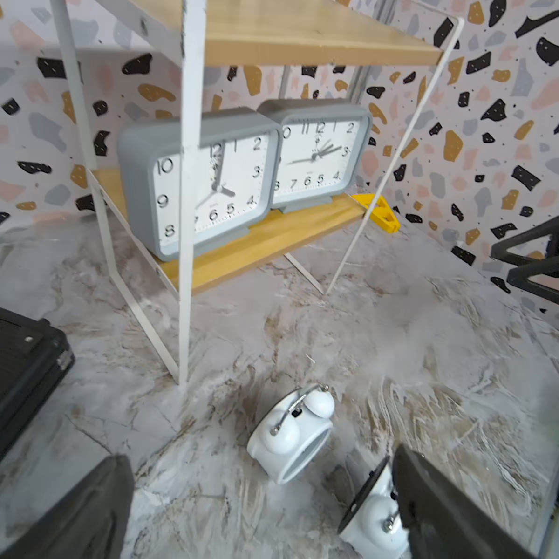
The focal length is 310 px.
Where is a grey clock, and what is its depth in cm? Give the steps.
Position in the image: (326, 126)
Opposite edges: (312, 99), (326, 201)
Apparent size = √((326 - 312)² + (201 - 99)²) = 103 px
Real size ≈ 11.5 cm
Depth = focal length × real size / apparent size = 310 × 11.5 / 103 = 34.6 cm
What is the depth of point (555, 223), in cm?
33.8
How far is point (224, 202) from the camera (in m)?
0.29
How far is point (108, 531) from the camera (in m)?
0.08
